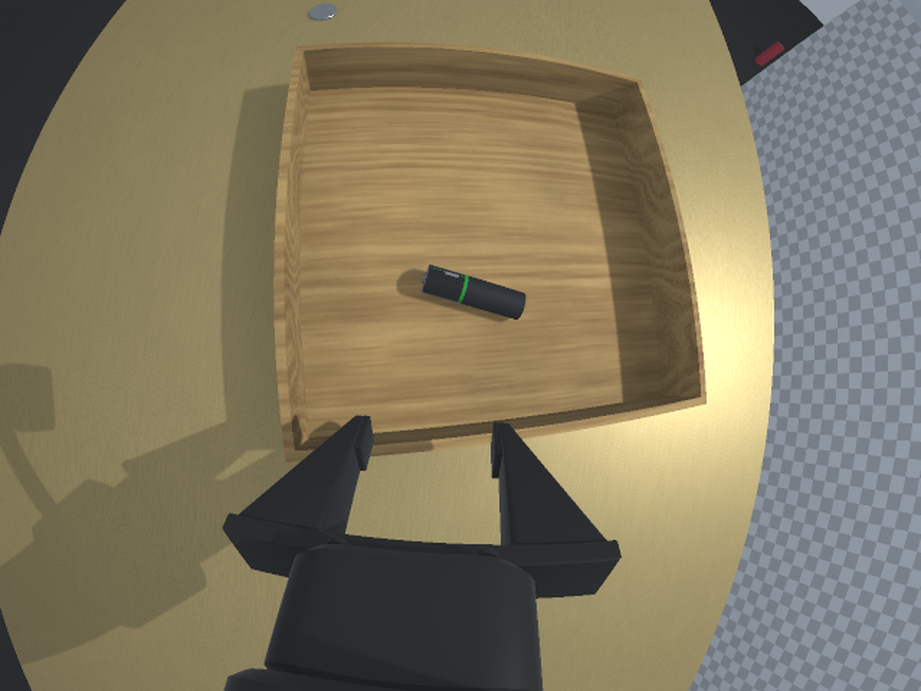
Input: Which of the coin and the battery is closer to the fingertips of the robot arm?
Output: The battery.
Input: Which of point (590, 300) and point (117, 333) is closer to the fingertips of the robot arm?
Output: Point (590, 300).
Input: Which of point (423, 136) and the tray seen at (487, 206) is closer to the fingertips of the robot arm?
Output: The tray.
